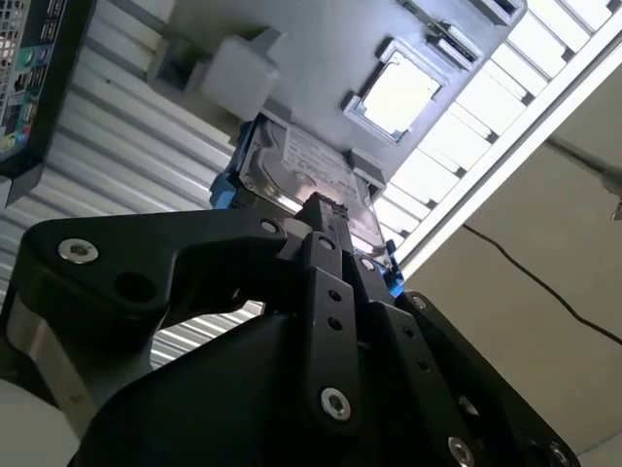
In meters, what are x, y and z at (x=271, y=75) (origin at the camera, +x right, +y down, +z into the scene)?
(-0.018, -0.073, 0.172)

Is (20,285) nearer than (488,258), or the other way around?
(20,285)

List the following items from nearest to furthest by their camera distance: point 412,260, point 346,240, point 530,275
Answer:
point 346,240
point 412,260
point 530,275

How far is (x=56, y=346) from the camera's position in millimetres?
65

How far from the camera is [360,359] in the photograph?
0.084m

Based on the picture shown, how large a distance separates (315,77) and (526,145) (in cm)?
19.8

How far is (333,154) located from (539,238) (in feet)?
4.341

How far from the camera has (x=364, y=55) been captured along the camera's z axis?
29.1cm

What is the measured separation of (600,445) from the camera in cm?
212.7

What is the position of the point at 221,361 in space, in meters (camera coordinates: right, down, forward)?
(-0.016, 0.022, 0.069)

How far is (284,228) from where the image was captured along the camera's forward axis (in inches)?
4.45

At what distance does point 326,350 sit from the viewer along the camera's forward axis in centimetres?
7.3

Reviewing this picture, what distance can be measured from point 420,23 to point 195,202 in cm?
24.4

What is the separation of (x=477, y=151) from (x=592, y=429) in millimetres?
2448

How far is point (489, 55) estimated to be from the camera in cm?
29.5

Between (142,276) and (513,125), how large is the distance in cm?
35.0

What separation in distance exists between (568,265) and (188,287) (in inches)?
65.91

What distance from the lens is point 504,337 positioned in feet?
5.433

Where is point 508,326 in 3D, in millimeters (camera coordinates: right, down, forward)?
(839, 380, 1621)

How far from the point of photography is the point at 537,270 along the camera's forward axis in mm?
1449

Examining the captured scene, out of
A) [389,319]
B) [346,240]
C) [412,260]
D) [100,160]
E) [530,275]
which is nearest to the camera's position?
[389,319]

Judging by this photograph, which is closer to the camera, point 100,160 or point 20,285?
point 20,285

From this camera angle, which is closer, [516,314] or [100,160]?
[100,160]
